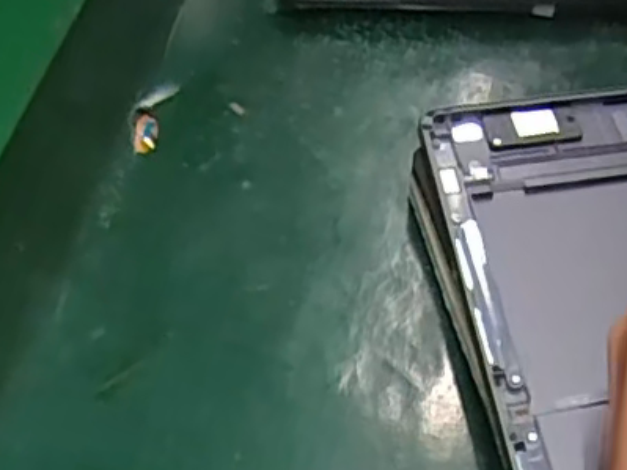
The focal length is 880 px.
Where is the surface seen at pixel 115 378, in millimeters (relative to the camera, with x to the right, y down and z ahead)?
(-63, 47, 307)

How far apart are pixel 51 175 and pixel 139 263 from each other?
0.059m

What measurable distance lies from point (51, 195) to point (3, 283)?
0.041m

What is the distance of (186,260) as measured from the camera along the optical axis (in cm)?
33.3

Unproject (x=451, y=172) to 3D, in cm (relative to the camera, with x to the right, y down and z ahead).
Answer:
(5.1, -2.3, 32.1)

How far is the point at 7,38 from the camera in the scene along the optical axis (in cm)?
42.2

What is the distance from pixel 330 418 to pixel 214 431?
37 mm

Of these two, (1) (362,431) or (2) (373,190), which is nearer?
(1) (362,431)

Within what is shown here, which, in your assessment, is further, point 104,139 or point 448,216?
point 104,139

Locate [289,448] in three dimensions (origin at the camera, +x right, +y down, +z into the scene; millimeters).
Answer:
(-6, 67, 286)

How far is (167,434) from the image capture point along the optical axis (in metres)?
0.293

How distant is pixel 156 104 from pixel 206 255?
0.269 feet

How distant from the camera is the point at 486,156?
0.325m

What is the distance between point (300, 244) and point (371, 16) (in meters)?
0.133

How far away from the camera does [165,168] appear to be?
1.186ft

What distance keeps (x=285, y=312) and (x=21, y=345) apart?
87mm

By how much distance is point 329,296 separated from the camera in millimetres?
321

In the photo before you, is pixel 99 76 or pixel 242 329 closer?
pixel 242 329

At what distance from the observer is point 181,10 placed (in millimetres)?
425

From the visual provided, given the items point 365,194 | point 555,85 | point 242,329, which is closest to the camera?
point 242,329

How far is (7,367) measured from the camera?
311mm

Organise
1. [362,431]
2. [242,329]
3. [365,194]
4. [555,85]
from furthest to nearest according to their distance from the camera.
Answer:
1. [555,85]
2. [365,194]
3. [242,329]
4. [362,431]

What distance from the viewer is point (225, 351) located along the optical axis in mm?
312
